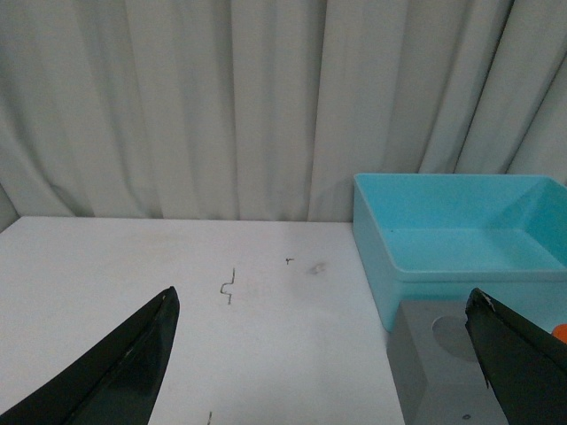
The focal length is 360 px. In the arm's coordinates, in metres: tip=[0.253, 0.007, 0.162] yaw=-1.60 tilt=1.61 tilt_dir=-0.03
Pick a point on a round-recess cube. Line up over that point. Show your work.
Round-recess cube: at (442, 373)
Spot straight below the gripper: below the picture
Error right in the picture ≈ 0.126 m
Error up in the picture ≈ 0.112 m
Picture right, in the arm's axes = (cos(yaw), sin(yaw)) = (cos(-1.60), sin(-1.60)) = (-0.029, -1.000)
Picture up, in the arm's axes = (-sin(yaw), cos(yaw)) = (1.000, -0.029)
Move = error right · picture right + error up · picture up = 0.126 · (-0.029, -1.000) + 0.112 · (1.000, -0.029) = (0.108, -0.129) m
Target = tip + move = (0.253, 0.007) + (0.108, -0.129) = (0.361, -0.122) m
Distance to move = √(0.108² + (-0.129)²) = 0.168 m
Lined up before the move (within 0.02 m)? 0.168 ≥ 0.02, so no
